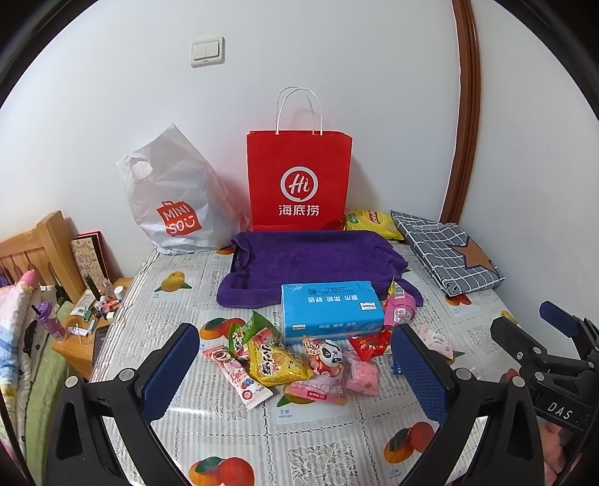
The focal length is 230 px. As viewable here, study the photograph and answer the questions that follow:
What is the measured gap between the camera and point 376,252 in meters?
0.50

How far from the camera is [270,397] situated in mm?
266

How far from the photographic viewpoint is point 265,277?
47.0cm

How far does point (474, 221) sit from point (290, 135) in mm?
648

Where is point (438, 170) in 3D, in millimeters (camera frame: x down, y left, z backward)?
(-305, -489, -631)

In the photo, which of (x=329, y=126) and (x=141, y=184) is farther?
(x=329, y=126)

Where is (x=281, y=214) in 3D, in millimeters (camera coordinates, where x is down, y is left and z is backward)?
(-108, 32, -540)

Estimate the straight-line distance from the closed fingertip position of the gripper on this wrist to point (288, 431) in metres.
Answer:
0.20

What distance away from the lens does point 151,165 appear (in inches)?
13.36

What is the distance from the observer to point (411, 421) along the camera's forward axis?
228 millimetres

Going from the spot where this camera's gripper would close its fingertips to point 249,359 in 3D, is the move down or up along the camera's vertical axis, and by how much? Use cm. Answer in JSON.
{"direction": "down", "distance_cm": 10.4}

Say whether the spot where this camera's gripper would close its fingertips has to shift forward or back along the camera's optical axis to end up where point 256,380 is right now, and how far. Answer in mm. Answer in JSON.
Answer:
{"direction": "forward", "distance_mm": 144}

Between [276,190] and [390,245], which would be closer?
[276,190]

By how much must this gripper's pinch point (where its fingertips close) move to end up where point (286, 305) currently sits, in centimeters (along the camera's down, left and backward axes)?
(3.2, 1.2, -20.6)

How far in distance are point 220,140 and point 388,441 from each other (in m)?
0.70

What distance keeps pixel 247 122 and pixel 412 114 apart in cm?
48.0

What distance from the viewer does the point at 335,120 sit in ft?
1.73

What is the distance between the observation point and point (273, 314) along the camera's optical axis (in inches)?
15.46

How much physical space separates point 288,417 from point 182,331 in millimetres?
230

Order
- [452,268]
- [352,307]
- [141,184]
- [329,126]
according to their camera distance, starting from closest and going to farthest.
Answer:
[352,307]
[141,184]
[452,268]
[329,126]

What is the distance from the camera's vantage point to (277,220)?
0.55m

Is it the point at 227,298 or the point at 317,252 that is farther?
the point at 317,252

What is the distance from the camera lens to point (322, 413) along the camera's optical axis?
248 millimetres

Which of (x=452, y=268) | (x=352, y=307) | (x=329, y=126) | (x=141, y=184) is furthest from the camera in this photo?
(x=329, y=126)

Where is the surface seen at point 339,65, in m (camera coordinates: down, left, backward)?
(-0.509, -0.116, -0.433)

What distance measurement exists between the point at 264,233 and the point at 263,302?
20.6 centimetres

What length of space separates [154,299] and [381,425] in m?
0.46
